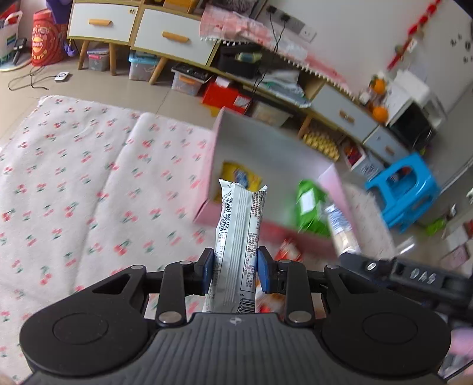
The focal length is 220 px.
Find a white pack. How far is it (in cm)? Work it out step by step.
Pixel: (237, 234)
Edges: (215, 245), (256, 251)
Apparent size = √((256 − 215)² + (251 − 245)²) = 41 px
Physical size ≈ 2.6 cm
Depth = focal length × physical size ÷ apparent size = 220 × 2.6 ÷ 41 = 14.0 cm
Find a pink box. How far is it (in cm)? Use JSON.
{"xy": [275, 155], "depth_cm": 40.6}
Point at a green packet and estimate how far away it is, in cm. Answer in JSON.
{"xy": [311, 218], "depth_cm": 29.6}
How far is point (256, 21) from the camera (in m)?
0.858
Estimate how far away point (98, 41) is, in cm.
67.2
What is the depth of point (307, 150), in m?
0.399
